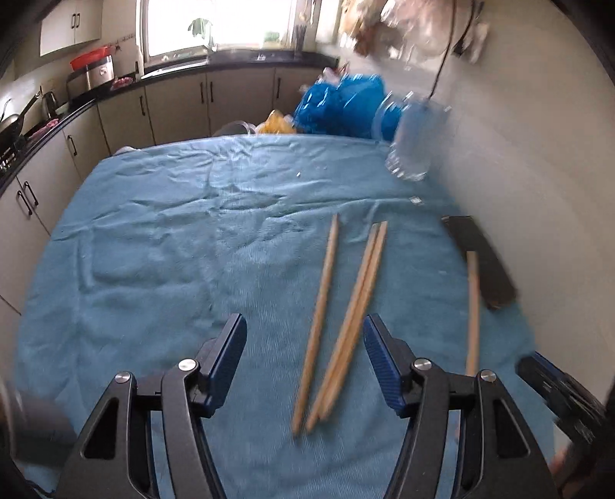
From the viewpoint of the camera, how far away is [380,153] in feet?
1.408

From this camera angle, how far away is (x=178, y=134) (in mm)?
1118

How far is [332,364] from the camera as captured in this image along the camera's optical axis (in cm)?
17.9

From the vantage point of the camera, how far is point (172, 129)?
3.550 feet

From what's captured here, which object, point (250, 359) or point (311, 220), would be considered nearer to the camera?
point (250, 359)

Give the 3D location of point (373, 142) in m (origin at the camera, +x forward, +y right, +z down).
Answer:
(0.456, 0.148, -0.248)

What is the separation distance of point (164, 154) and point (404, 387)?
0.468 metres

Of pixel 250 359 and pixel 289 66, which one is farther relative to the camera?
pixel 289 66

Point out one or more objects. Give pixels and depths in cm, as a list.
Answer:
- blue towel-covered tabletop (161, 246): 23.0 cm

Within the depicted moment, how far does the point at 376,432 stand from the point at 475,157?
548 mm

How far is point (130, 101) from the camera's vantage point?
835 mm

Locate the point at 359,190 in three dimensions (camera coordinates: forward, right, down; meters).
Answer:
(0.331, 0.080, -0.097)

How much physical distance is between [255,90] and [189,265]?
123.5 cm

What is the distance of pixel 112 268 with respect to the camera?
0.201m

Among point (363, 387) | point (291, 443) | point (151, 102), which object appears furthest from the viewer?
point (151, 102)

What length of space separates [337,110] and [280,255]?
53.3cm

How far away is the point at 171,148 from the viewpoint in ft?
1.183

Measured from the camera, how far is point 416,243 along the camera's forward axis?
28.1 centimetres
